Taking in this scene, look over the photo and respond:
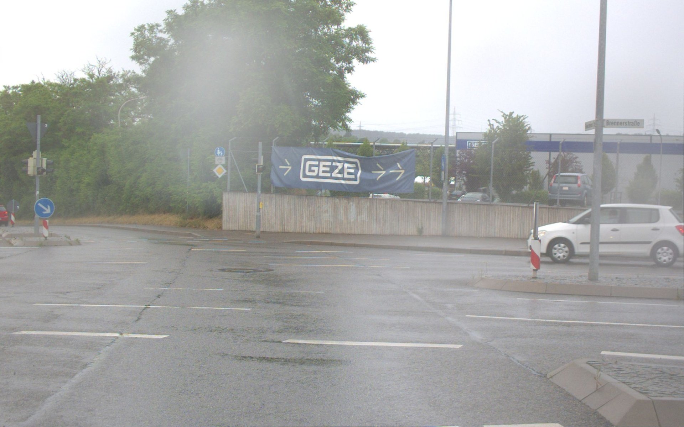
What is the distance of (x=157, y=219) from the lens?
65841 mm

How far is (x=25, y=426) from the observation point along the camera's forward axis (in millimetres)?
7880

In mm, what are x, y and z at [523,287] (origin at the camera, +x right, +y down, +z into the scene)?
(2954, 1250, 19575)

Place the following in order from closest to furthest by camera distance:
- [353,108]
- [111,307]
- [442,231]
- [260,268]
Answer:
[111,307]
[260,268]
[442,231]
[353,108]

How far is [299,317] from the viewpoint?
15114mm

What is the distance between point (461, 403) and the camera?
878 cm

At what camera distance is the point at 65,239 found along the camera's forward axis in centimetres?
3602

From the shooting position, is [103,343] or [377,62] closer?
[103,343]

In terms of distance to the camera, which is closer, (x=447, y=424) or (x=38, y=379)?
(x=447, y=424)

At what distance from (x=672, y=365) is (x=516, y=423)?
345cm

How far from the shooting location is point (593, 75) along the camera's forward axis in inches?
801

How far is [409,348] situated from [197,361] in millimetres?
2240

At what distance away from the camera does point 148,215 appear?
69273mm

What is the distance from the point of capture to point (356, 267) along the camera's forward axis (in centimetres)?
2582

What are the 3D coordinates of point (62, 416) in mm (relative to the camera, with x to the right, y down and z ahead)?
(-1844, 1377, 8133)

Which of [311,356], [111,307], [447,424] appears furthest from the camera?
[111,307]

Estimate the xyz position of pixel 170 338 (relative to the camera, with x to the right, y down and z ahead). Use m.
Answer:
(-1.75, 1.33, 12.61)

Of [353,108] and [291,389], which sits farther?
[353,108]

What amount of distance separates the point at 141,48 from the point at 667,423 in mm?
53288

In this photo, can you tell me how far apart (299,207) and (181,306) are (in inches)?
1143

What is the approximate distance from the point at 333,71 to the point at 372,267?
79.4 feet

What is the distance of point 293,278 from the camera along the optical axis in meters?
21.8

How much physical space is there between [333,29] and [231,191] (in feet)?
28.1
